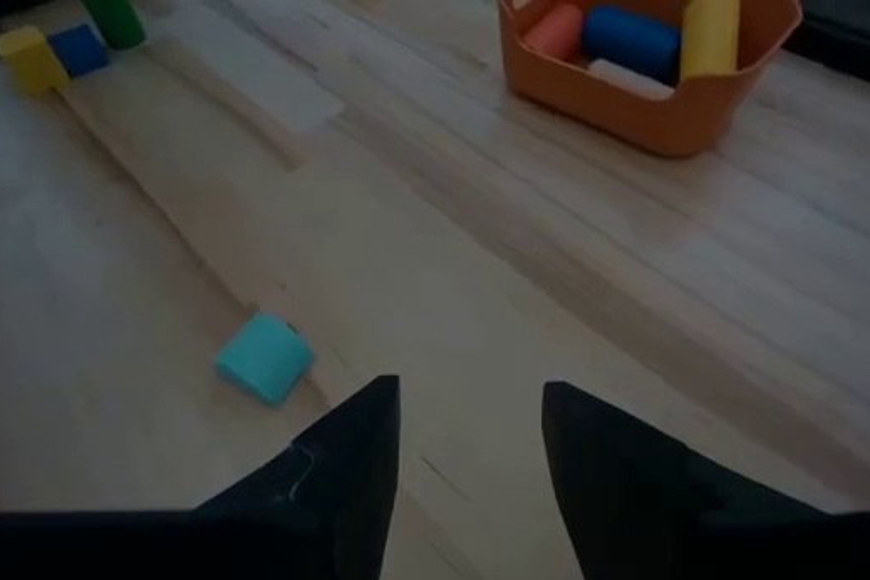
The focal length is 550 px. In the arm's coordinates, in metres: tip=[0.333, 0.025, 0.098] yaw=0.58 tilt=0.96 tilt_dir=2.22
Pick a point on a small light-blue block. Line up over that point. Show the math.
Small light-blue block: pixel (265, 359)
Where the gripper would land: (482, 528)
Gap right in the image: about -0.089 m
Gap up in the image: about 0.065 m
Image right, in the arm's axes = (cos(yaw), sin(yaw)) = (cos(0.58), sin(0.58)) = (0.836, 0.548)
Image up, in the arm's axes = (-sin(yaw), cos(yaw)) = (-0.548, 0.836)
Move = gap right * image right + gap up * image up = -0.089 * (0.836, 0.548) + 0.065 * (-0.548, 0.836) = (-0.110, 0.006) m
Target = tip + move = (0.333, 0.025) + (-0.110, 0.006) = (0.223, 0.031) m
Length of the move = sqrt((-0.110)^2 + 0.006^2) = 0.110 m
Lined up to begin with (within 0.02 m)? 0.110 >= 0.02, so no
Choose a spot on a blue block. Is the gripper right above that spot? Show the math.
Blue block: pixel (76, 44)
Where the gripper would land: (482, 528)
Gap right in the image: about -0.275 m
Gap up in the image: about 0.326 m
Image right, in the arm's axes = (cos(yaw), sin(yaw)) = (cos(0.58), sin(0.58)) = (0.836, 0.548)
Image up, in the arm's axes = (-sin(yaw), cos(yaw)) = (-0.548, 0.836)
Move = gap right * image right + gap up * image up = -0.275 * (0.836, 0.548) + 0.326 * (-0.548, 0.836) = (-0.409, 0.122) m
Target = tip + move = (0.333, 0.025) + (-0.409, 0.122) = (-0.076, 0.147) m
Length of the move = sqrt((-0.409)^2 + 0.122^2) = 0.427 m
Lined up (within 0.02 m)? 0.427 >= 0.02, so no
